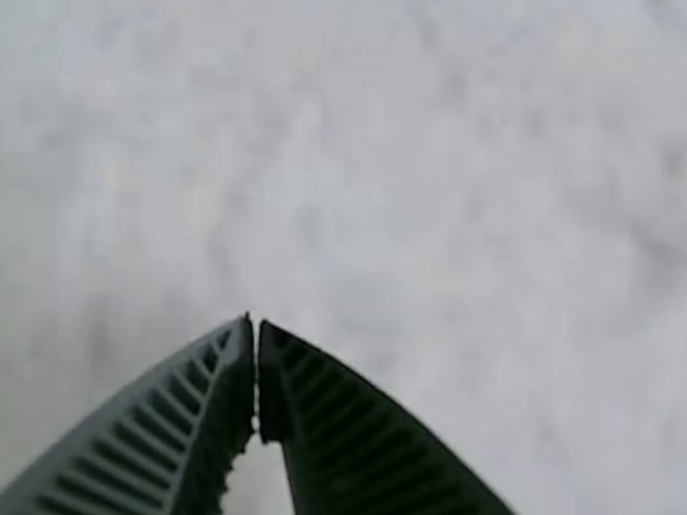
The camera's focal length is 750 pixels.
(1) what is distance between the point at column 99, row 307 and the point at column 326, row 162
I need it in mm.
Solution: 53 millimetres
(2) What is the distance between the camera and the point at column 326, row 162, in mm?
Solution: 149 millimetres
(3) what is distance of the point at column 316, row 58 to the camera
I need it in mm.
Solution: 154 millimetres
(4) how far is it the point at column 408, row 421 to the point at column 132, row 106
I need it in mm.
Solution: 89 millimetres
(5) Give the depth of the point at column 187, row 139 relative to the camera. I need it in mm.
Solution: 151 millimetres
(6) Find out if the point at column 99, row 307 is farther than 60 millimetres from the camera
Return a boolean.
Solution: true
(7) Depth estimate for the point at column 545, row 359, please. I need it in mm.
Solution: 140 millimetres
(8) Compute the norm of the vector from the point at column 187, row 139 to the point at column 545, row 359. I need it in mm.
Solution: 81 millimetres
